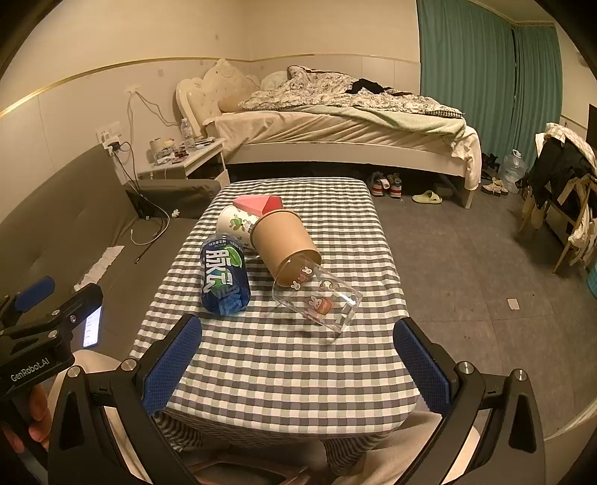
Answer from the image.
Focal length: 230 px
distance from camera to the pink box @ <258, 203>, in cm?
41.7 centimeters

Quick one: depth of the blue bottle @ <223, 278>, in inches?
10.7 inches

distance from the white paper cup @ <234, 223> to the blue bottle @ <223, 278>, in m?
0.128 meters

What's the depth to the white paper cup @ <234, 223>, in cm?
37.1 centimeters

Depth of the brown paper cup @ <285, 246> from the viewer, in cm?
29.8 centimeters

